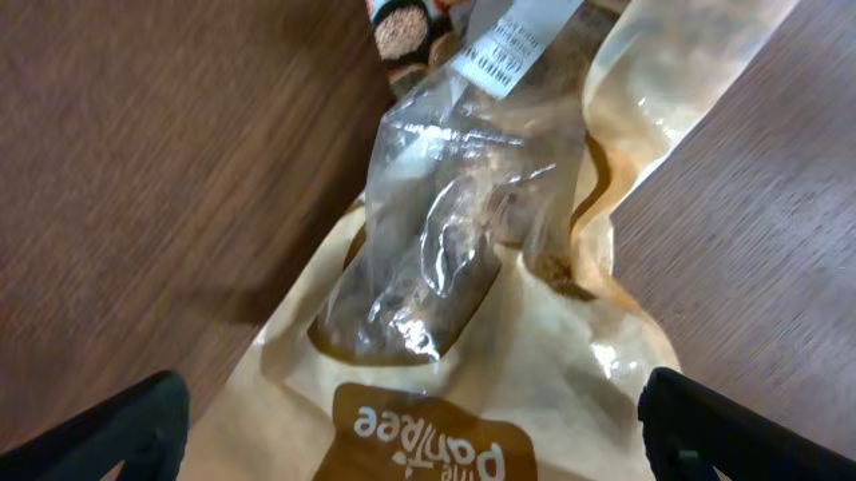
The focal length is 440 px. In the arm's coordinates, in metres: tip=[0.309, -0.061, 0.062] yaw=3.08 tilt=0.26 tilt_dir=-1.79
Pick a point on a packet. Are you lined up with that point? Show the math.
Packet: at (447, 362)
Where the gripper would land: (420, 328)
Error right in the picture ≈ 0.008 m
Error up in the picture ≈ -0.010 m
Picture right, in the arm's axes = (cos(yaw), sin(yaw)) = (cos(3.08), sin(3.08)) = (-0.998, 0.062)
Picture up, in the arm's axes = (-sin(yaw), cos(yaw)) = (-0.062, -0.998)
Move = error right * picture right + error up * picture up = 0.008 * (-0.998, 0.062) + (-0.010) * (-0.062, -0.998) = (-0.007, 0.010) m
Goal = tip + move = (0.309, -0.061) + (-0.007, 0.010) = (0.302, -0.051) m
Distance to move = sqrt((-0.007)^2 + 0.010^2) = 0.012 m
Lined up (within 0.02 m)? 0.012 < 0.02, so yes
